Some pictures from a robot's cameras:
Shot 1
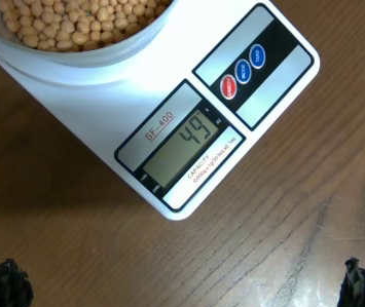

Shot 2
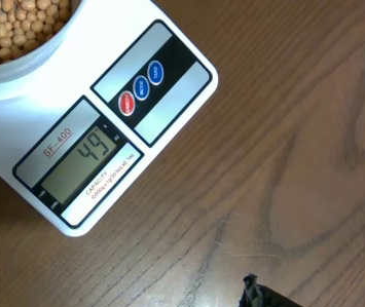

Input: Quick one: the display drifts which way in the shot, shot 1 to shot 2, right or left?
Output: left
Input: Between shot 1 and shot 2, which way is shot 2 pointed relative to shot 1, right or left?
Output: right
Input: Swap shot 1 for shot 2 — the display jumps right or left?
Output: left
